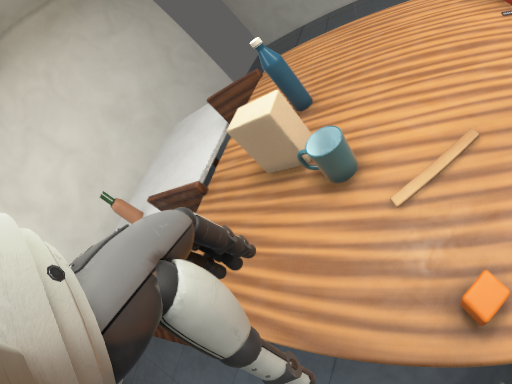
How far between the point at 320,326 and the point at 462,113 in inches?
18.96

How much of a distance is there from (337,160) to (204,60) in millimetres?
3603

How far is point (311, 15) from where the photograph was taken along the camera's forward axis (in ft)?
14.251

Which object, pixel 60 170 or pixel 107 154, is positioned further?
pixel 107 154

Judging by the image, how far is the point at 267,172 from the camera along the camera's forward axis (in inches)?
26.10

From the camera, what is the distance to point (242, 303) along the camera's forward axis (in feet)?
1.558

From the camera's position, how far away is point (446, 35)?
0.502 metres

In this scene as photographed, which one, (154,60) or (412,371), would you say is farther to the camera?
(154,60)

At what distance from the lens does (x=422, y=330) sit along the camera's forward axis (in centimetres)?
25.0

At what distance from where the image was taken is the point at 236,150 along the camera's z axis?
2.859 feet

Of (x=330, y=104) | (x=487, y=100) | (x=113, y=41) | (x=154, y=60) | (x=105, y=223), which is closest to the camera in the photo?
(x=487, y=100)

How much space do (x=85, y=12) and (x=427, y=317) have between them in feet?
11.975

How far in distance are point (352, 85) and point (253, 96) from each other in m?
0.530

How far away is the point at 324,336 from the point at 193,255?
0.952 ft

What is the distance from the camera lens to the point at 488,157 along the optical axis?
298 millimetres

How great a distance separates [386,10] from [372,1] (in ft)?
12.672

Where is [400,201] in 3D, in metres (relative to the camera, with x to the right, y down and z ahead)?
(0.240, 0.016, 0.375)

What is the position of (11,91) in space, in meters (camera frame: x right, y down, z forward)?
(-2.274, -0.935, 1.436)

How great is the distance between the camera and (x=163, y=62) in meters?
2.825

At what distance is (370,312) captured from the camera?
31.4 centimetres

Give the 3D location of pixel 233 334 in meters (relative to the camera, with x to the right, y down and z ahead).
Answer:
(-0.007, 0.047, 0.075)

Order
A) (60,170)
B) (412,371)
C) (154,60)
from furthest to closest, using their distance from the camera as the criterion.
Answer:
(154,60) > (60,170) > (412,371)

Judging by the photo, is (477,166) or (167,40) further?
(167,40)
